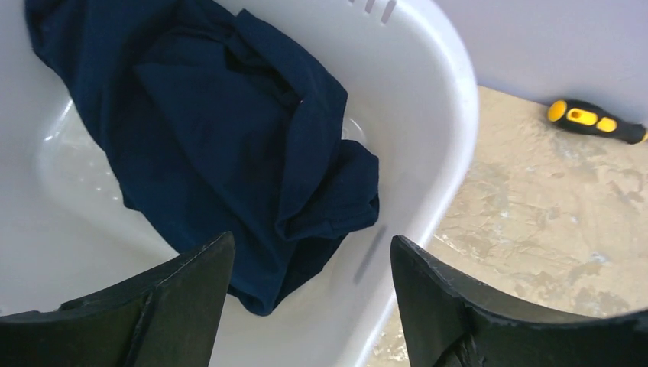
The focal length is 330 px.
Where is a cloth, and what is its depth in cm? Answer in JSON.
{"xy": [210, 102], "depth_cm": 24.5}
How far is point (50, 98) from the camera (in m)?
0.294
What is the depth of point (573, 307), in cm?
33.8
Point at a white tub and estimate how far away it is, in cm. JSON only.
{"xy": [79, 244], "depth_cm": 31.1}
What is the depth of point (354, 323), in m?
0.193
